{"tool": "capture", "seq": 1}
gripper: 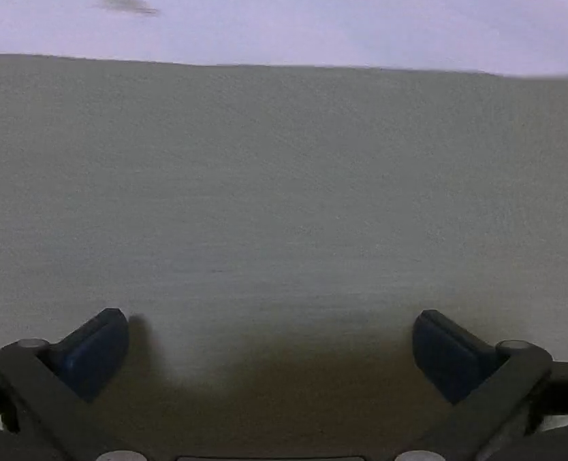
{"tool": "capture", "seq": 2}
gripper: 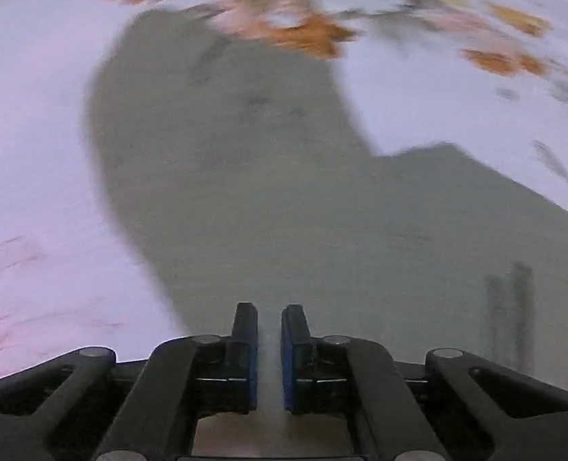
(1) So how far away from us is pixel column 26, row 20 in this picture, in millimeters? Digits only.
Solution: 390
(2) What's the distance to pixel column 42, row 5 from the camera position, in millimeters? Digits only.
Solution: 412
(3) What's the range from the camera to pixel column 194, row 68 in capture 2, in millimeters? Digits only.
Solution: 367
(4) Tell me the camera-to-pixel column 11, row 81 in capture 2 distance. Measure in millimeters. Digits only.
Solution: 332
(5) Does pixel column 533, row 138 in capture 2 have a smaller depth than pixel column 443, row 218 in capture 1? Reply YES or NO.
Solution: NO
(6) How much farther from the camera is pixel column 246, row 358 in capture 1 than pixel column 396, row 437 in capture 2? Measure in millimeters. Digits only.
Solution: 91
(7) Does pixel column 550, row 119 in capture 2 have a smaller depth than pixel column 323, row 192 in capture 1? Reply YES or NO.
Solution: NO
